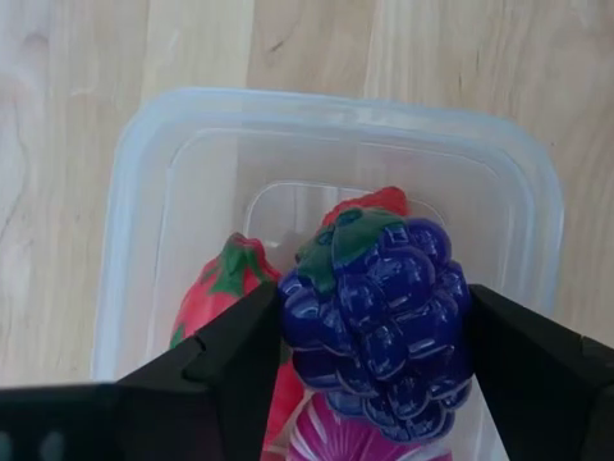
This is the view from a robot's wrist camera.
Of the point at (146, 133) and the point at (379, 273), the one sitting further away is the point at (146, 133).
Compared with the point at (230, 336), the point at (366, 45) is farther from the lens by 7.9 centimeters.
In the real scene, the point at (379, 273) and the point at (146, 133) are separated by 13.2 centimeters, point to point.
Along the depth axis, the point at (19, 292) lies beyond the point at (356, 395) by 10.6 centimeters.
